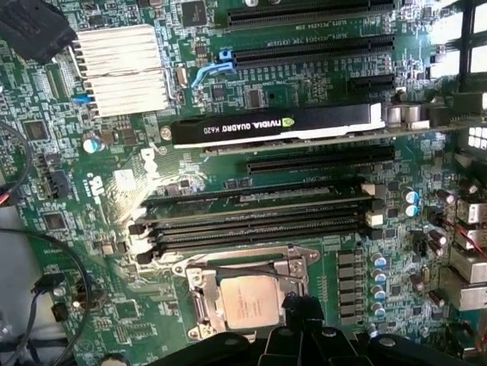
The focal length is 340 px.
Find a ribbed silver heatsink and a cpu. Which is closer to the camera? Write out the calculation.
Ribbed silver heatsink: at (120, 69), depth ≈ 18.4 cm
Cpu: at (249, 303), depth ≈ 23.8 cm
Compare the depths: 18.4 < 23.8
Closer to the camera: ribbed silver heatsink
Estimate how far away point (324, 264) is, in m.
0.239
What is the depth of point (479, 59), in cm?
18.5
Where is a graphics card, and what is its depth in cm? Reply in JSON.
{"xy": [275, 127], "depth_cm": 13.7}
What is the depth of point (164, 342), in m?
0.259
